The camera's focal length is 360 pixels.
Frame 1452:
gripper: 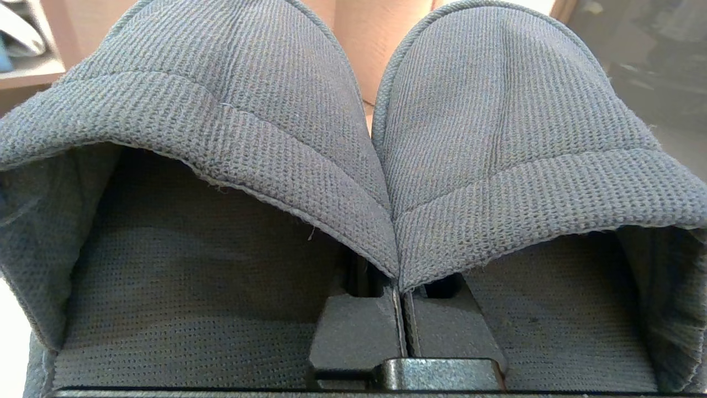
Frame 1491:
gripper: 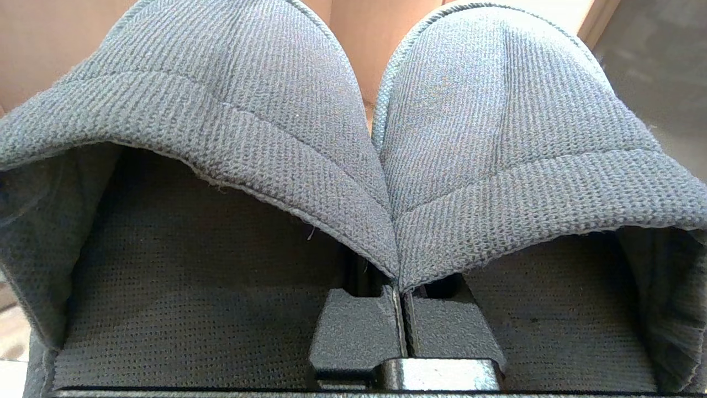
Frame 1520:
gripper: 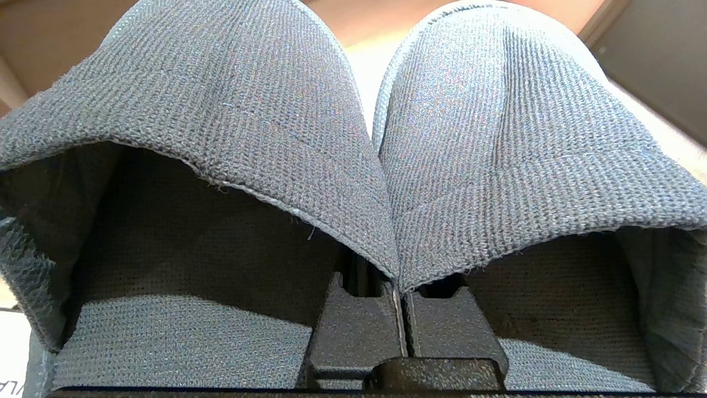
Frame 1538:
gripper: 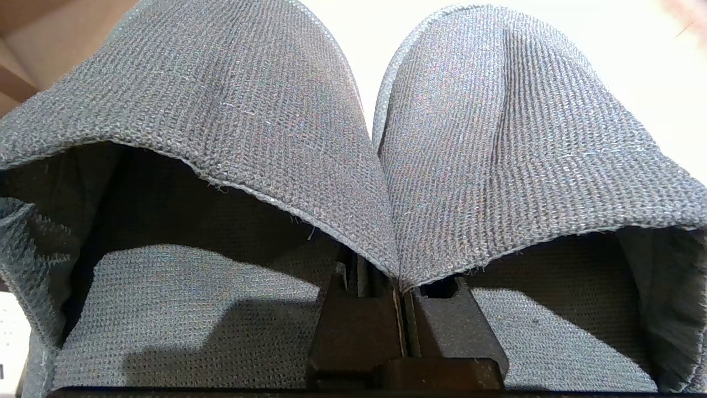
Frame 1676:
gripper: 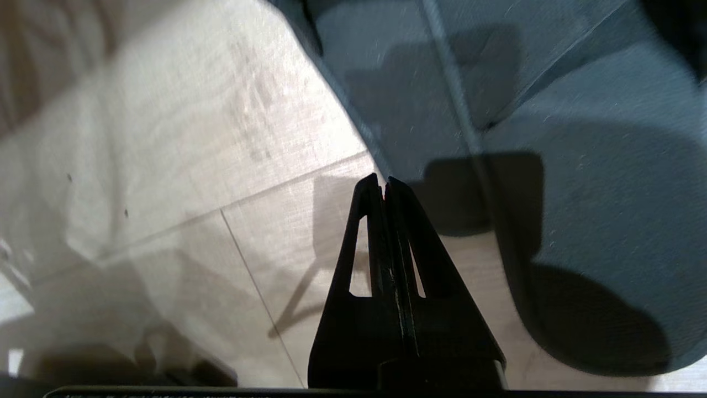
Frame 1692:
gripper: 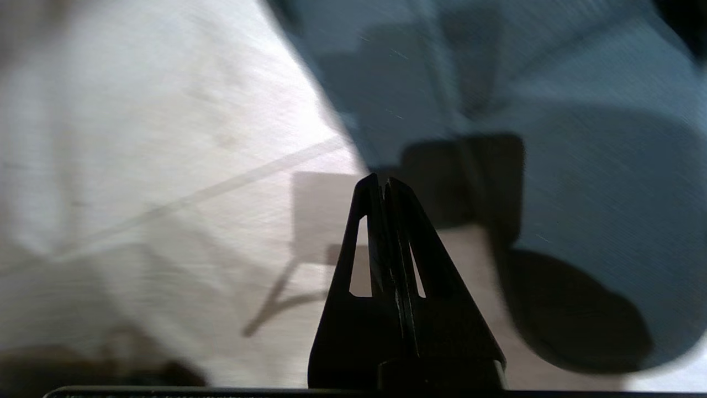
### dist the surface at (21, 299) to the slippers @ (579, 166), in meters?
0.427 metres

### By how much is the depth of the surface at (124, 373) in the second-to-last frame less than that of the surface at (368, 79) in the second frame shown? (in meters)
1.171 metres

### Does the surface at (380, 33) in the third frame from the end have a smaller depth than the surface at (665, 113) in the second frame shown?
yes

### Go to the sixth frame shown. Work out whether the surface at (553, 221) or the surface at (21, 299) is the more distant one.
the surface at (21, 299)

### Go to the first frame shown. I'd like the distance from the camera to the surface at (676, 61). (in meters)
1.020 metres

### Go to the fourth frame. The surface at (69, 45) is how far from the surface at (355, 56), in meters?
0.512 metres

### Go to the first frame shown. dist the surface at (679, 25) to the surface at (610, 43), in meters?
0.158 metres

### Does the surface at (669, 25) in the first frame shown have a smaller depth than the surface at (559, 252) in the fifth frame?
no

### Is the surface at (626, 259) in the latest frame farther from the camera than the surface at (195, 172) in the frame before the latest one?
no

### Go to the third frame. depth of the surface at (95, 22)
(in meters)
0.844 metres

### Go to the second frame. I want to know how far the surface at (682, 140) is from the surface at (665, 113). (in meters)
0.086 metres

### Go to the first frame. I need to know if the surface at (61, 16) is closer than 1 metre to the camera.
yes

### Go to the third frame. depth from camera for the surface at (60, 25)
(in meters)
0.830 metres

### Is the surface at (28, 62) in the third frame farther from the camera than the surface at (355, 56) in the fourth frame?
yes

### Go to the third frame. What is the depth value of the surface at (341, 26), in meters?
0.934 metres

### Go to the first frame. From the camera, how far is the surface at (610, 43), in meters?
1.104 metres

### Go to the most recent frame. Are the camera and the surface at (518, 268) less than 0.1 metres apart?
no

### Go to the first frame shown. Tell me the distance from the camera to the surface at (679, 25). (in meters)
0.987 metres

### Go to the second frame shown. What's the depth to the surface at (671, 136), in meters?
0.972 metres

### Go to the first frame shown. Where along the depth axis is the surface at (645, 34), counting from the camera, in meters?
1.041 metres

